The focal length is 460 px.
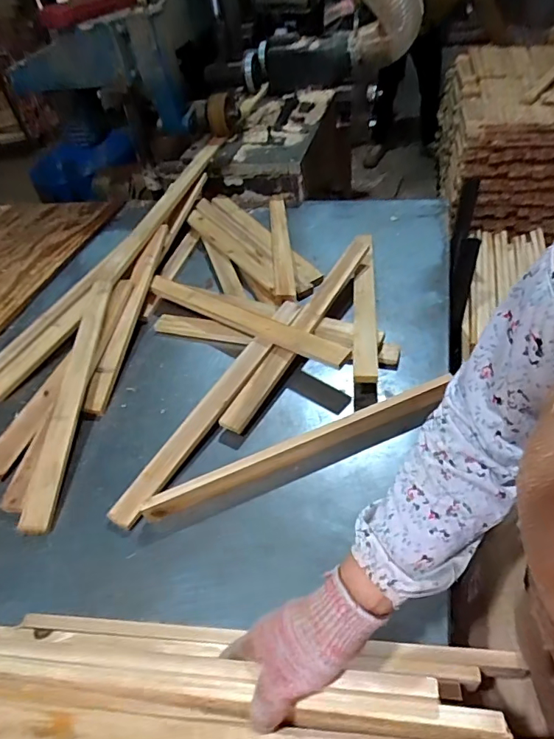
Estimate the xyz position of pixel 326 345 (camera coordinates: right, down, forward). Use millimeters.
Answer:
(83, -40, 768)

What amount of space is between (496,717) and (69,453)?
24.90 inches

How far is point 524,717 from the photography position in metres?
0.490

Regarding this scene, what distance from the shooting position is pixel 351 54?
1.382 meters

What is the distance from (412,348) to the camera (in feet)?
2.664

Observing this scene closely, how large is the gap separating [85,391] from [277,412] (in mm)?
333

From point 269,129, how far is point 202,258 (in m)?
0.461

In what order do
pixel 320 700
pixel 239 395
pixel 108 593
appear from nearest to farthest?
pixel 320 700 → pixel 108 593 → pixel 239 395

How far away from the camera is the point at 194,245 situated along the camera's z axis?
1.142 meters

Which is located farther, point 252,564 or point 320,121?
point 320,121

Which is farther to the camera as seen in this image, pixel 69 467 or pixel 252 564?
pixel 69 467

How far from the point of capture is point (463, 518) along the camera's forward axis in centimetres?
37.7

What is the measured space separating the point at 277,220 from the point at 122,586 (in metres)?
0.869

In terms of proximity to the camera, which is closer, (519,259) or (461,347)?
(461,347)

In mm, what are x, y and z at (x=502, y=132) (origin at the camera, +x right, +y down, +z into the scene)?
(738, -776, 1510)

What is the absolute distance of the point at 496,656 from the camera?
0.455 meters

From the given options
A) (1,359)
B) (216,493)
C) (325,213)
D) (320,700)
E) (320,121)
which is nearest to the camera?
(320,700)

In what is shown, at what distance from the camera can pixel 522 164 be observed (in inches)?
62.50

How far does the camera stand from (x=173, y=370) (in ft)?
2.794

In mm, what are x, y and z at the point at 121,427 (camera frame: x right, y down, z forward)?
(-262, 97, 774)

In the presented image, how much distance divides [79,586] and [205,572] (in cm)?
16.0

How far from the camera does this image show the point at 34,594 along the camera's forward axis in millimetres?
578

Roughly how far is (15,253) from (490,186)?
5.191 feet
